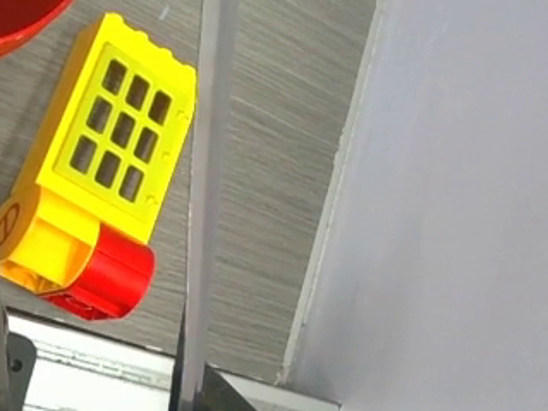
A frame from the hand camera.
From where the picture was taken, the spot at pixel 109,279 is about 32 cm away.
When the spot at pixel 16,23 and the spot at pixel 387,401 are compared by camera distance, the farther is the spot at pixel 387,401.
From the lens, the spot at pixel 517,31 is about 46 cm away.
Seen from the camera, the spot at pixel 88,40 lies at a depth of 36 cm.
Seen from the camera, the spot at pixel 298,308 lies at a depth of 48 cm.
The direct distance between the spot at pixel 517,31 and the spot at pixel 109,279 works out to 28 cm.
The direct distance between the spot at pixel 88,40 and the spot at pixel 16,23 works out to 13 cm.
